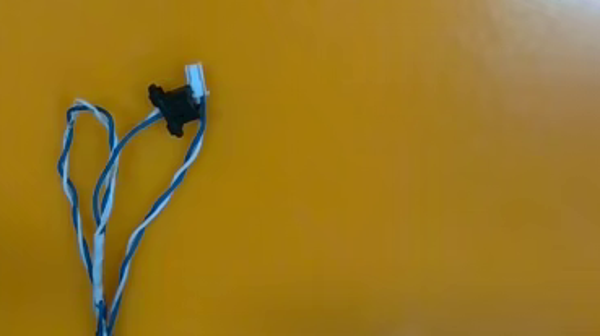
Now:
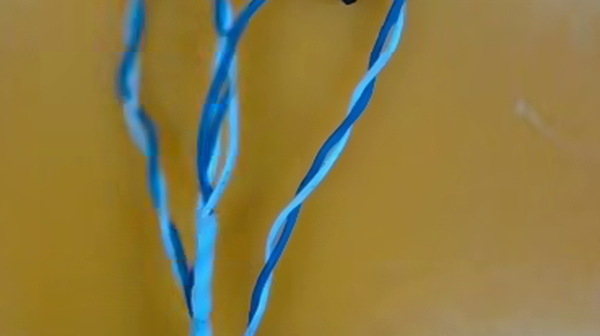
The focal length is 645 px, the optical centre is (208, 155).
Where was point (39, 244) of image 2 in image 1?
[35, 254]
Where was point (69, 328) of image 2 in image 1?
[43, 304]
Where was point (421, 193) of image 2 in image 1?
[249, 255]
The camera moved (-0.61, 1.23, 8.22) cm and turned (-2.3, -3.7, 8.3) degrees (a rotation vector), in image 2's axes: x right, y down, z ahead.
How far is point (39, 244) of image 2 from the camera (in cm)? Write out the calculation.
In image 1: (35, 254)
Lens distortion: small
With the camera's turn undone = (35, 254) rotated by (2.3, 3.7, -8.3) degrees = (94, 247)
Disparity in x = 94 - 39 = 55 px
Pixels from centre = 94 - 208 = -114 px
Depth = (focal length * move right - pixels from centre * move ahead) / disparity = (645 * (-0.61) - (-114) * 8.22) / 55 = (-393.45 - (-937.08)) / 55 = 543.63 / 55 = 9.9 cm
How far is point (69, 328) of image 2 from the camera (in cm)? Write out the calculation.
In image 1: (43, 304)
Lens distortion: small
With the camera's turn undone = (43, 304) rotated by (2.3, 3.7, -8.3) degrees = (109, 294)
Disparity in x = 109 - 69 = 40 px
Pixels from centre = 109 - 208 = -99 px
Depth = (focal length * move right - pixels from centre * move ahead) / disparity = (645 * (-0.61) - (-99) * 8.22) / 40 = (-393.45 - (-813.78)) / 40 = 420.33 / 40 = 10.5 cm
